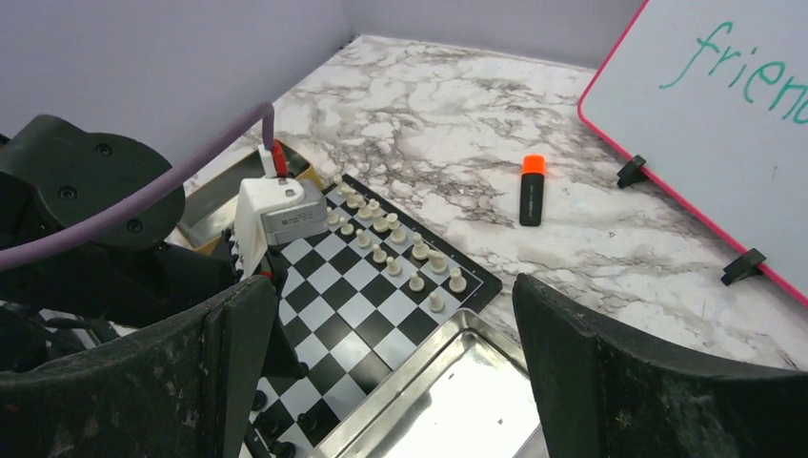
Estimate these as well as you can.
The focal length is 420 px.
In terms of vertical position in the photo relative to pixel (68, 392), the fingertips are further up.
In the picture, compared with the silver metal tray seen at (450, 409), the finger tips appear higher.
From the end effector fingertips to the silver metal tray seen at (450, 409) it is 26.4 cm.
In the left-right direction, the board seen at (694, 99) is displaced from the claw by 30.3 cm right.
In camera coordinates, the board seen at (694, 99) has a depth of 42.2 cm.
